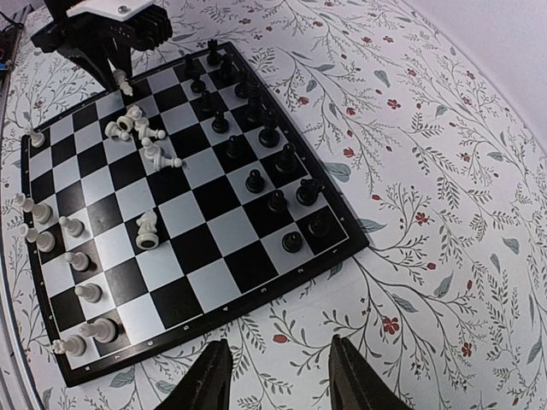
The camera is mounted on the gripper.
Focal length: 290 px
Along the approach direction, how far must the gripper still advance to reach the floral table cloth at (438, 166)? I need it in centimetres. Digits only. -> 20.8
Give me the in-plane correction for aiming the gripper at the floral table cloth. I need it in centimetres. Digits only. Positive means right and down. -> [17.7, -0.3]
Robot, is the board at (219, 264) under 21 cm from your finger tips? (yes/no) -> yes
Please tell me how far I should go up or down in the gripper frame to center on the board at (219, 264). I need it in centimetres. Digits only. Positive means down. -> 4.6
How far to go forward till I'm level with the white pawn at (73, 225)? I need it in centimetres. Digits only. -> 11.7
